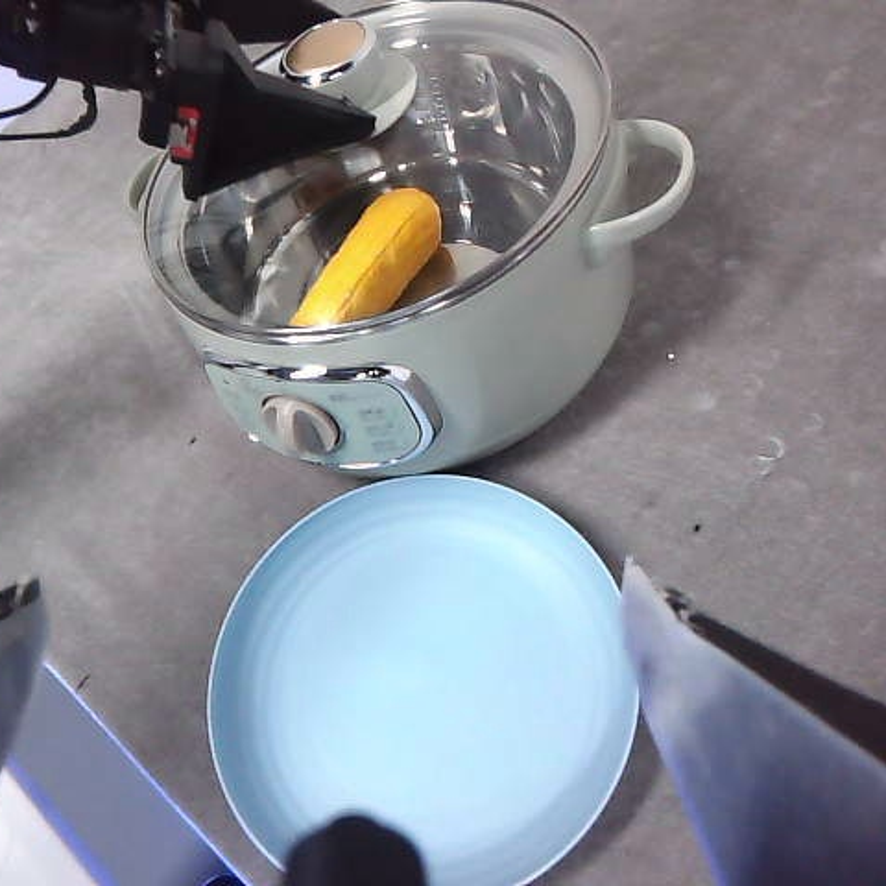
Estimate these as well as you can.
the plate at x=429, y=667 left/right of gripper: Right.
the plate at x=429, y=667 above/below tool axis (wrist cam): Down: 17 cm.
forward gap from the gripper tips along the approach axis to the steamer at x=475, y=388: 25 cm.
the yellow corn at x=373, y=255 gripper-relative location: Right: 2 cm, then up: 0 cm, then forward: 34 cm.
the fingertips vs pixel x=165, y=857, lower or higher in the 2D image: Higher.
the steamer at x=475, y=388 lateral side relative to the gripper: Right.
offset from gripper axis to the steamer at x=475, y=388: Right: 6 cm, then down: 4 cm.
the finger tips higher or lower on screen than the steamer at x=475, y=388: Lower.
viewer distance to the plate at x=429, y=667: 40 cm.
